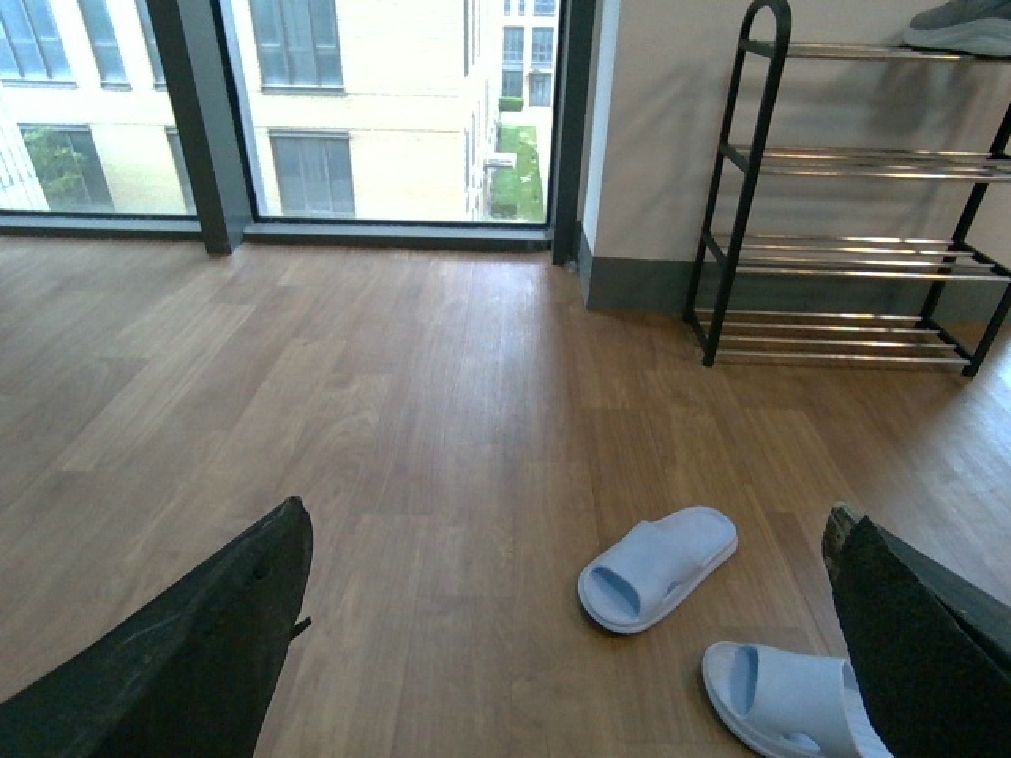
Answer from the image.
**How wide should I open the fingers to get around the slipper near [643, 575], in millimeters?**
90 mm.

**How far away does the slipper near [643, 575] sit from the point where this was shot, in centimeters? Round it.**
66 cm.

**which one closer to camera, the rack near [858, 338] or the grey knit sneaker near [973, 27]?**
The grey knit sneaker.

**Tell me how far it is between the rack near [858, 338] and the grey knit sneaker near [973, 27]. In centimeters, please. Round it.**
53 cm.

